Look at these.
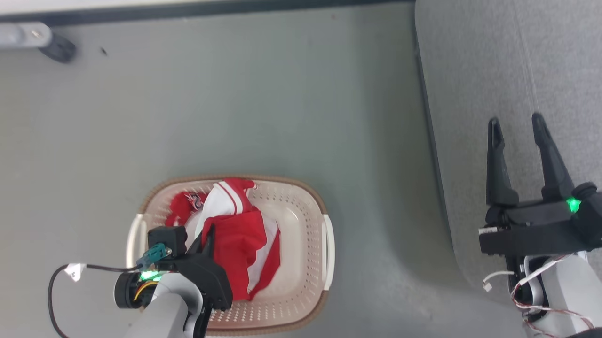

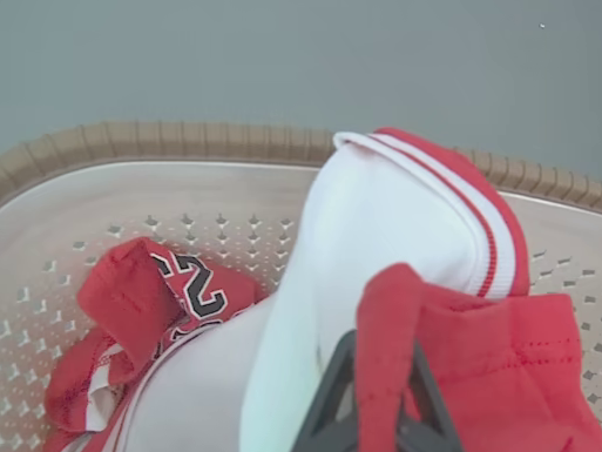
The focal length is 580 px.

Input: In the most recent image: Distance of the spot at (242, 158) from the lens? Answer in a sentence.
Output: Measured from the camera, the spot at (242, 158) is 19.8 cm away.
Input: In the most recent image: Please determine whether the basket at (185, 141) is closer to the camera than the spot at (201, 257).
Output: yes
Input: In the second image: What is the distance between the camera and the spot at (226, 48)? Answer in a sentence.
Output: Judging by eye, the spot at (226, 48) is 37.1 cm from the camera.
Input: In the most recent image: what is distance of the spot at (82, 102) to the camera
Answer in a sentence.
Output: Looking through the camera, the spot at (82, 102) is about 34.7 cm away.
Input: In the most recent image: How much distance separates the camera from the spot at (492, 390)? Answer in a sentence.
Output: Along the camera's viewing axis, the spot at (492, 390) is 12.2 cm out.
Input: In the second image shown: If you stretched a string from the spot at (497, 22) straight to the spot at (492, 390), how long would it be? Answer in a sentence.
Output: Going straight from the spot at (497, 22) to the spot at (492, 390) covers 35.1 cm.
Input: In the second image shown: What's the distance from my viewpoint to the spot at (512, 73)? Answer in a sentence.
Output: The z-distance from the camera to the spot at (512, 73) is 39.7 cm.
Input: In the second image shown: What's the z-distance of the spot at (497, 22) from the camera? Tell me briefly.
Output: The spot at (497, 22) is at a depth of 40.9 cm.
